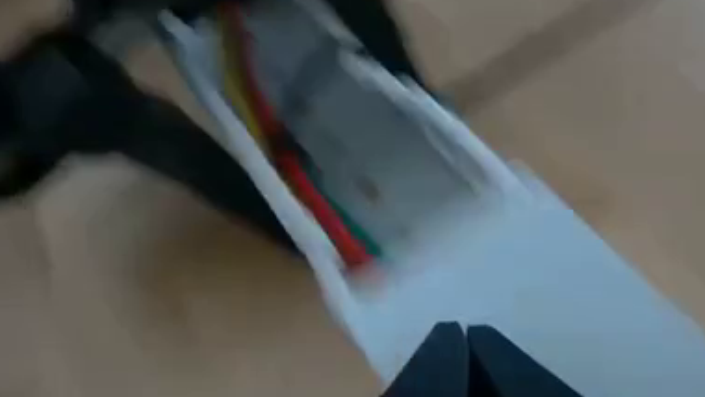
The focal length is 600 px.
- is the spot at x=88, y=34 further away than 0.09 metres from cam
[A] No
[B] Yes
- [B]
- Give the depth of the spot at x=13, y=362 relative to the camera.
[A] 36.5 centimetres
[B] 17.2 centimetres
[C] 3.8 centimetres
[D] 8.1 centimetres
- [B]
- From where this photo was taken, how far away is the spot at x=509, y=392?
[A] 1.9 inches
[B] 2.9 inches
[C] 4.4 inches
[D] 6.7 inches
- [B]
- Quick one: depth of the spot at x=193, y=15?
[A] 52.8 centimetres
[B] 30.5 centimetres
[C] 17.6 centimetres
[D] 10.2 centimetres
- [C]
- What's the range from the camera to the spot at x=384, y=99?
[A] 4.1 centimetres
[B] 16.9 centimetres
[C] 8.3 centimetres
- [B]
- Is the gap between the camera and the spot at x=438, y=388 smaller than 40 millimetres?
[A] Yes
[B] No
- [B]
